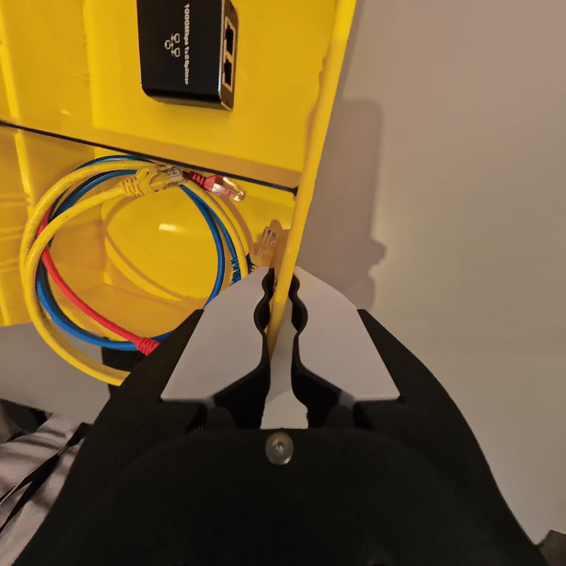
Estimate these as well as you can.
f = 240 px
As for the point at (413, 4) and the point at (488, 449), the farther away is the point at (488, 449).
Going straight from the point at (117, 192) to the point at (488, 386) covers 12.6 in.
The straight-line distance between the point at (29, 513) and the point at (488, 449) is 22.4 in.
Measured point to point, the point at (268, 417) and the point at (158, 222) are 8.9 in apart.
